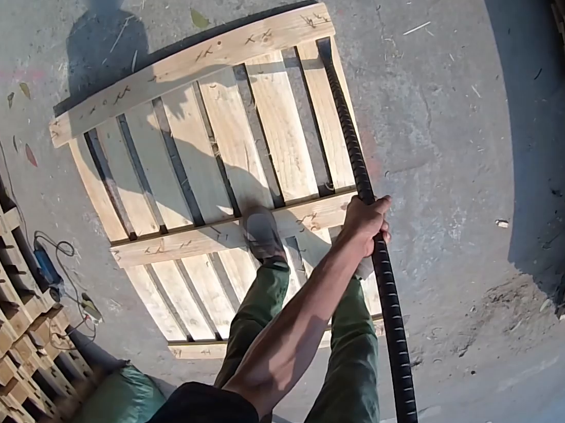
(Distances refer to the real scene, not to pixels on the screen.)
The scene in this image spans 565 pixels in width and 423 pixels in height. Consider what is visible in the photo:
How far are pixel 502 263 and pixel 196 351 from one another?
1.414m

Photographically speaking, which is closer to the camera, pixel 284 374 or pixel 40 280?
pixel 284 374

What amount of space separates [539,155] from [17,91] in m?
2.161

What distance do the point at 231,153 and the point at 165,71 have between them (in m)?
0.322

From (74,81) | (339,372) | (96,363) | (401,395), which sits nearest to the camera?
(401,395)

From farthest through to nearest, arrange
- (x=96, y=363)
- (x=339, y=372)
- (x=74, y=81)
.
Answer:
(x=96, y=363) > (x=74, y=81) > (x=339, y=372)

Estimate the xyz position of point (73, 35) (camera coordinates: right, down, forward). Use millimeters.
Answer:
(-785, -633, 847)

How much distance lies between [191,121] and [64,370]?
1687mm

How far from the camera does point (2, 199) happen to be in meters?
1.131

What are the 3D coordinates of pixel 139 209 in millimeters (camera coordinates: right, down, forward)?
(-517, -1, 1061)

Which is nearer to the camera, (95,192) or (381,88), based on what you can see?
(381,88)

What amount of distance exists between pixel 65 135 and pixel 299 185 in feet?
2.690

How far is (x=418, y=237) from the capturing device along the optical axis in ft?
3.381

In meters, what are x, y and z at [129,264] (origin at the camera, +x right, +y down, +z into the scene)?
(-0.619, 0.224, 1.170)

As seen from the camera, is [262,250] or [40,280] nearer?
[262,250]

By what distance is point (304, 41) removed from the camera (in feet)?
2.558

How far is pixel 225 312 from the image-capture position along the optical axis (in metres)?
1.217

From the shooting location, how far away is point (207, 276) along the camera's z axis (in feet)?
3.784

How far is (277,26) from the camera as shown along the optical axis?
747mm

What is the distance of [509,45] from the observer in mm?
725

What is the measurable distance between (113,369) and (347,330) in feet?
5.044

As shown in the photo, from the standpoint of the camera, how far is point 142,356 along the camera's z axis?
150.0 centimetres

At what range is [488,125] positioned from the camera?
2.762 feet
